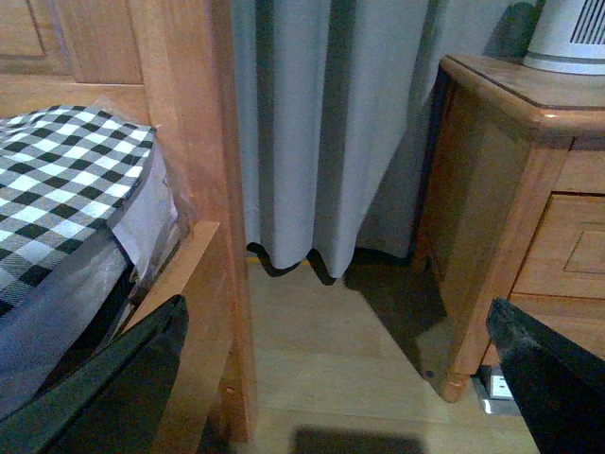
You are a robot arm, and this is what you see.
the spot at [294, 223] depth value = 82.7 cm.
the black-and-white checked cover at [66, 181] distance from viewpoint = 24.5 cm.
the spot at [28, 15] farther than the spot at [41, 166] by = 4.1 cm.
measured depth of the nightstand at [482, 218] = 51.6 cm.
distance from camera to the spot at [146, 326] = 8.5 cm.
